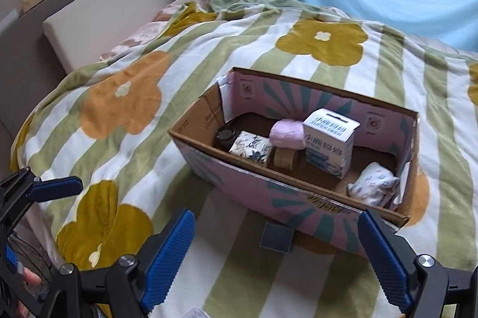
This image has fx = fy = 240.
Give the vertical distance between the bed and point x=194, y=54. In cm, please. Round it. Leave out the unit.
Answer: 4
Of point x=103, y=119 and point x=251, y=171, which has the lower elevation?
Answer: point x=103, y=119
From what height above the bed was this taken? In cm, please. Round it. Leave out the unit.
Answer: 32
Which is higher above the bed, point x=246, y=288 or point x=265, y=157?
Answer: point x=265, y=157
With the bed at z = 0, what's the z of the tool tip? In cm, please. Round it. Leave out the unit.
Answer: 19
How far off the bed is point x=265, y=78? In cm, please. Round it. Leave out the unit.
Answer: 9
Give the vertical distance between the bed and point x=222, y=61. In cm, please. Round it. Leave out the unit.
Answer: 3
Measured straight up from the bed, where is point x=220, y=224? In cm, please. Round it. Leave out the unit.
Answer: 0
